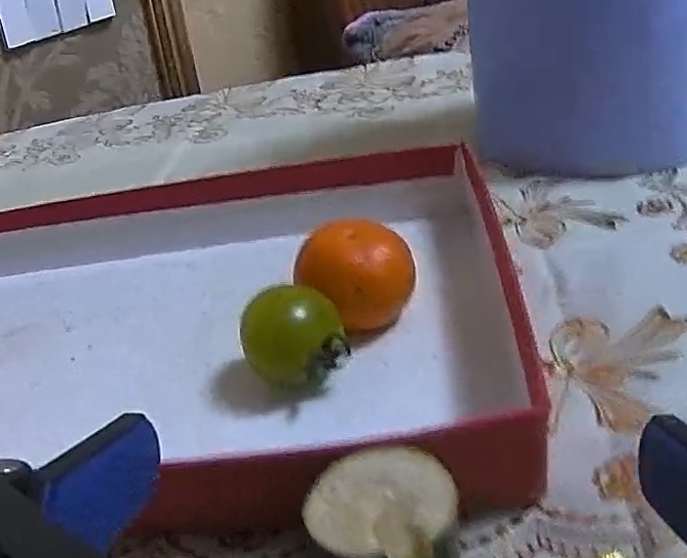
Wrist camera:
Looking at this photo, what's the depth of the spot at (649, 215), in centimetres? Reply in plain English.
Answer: 32.9cm from the camera.
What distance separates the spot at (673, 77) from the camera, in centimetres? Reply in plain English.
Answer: Somewhere near 35.5cm.
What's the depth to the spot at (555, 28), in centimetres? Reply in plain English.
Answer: The depth is 35.9cm.
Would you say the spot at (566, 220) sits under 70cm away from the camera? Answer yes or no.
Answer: yes
